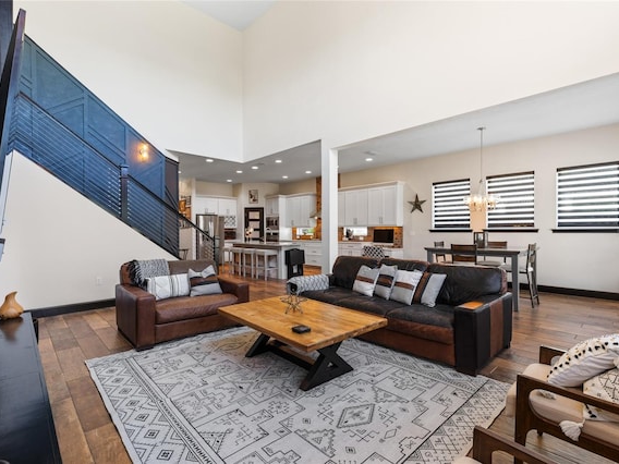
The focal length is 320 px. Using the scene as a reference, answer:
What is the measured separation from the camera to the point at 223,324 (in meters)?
3.99

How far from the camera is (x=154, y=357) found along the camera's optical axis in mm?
3184

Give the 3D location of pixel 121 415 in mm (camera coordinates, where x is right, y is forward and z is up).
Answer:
(-1307, 2201, -1276)

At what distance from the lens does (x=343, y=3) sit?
550 centimetres

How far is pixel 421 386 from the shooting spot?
2.61 metres

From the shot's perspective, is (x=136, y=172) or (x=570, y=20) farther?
(x=136, y=172)

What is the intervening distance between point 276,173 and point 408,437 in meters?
8.40

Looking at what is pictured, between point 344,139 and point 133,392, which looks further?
point 344,139

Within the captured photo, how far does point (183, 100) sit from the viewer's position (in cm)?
688

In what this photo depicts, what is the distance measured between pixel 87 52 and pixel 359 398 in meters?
7.14

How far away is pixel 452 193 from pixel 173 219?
6377 mm

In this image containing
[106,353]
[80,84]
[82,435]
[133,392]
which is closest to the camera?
[82,435]

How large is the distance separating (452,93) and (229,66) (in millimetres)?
5552

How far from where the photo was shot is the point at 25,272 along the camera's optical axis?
4568 millimetres

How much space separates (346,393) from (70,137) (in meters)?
5.97

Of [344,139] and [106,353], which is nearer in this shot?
[106,353]

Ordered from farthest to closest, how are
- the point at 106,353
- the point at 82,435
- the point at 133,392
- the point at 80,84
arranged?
the point at 80,84 > the point at 106,353 > the point at 133,392 > the point at 82,435

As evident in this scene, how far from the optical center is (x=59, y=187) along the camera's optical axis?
4813 millimetres

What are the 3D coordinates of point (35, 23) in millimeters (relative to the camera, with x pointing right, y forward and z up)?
(-4567, 5269, 3474)

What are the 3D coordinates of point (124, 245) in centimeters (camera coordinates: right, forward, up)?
(-314, 539, -23)

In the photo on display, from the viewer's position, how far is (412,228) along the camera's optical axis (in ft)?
27.9

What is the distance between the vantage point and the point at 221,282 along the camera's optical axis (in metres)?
4.36

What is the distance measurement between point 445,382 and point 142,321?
9.78ft
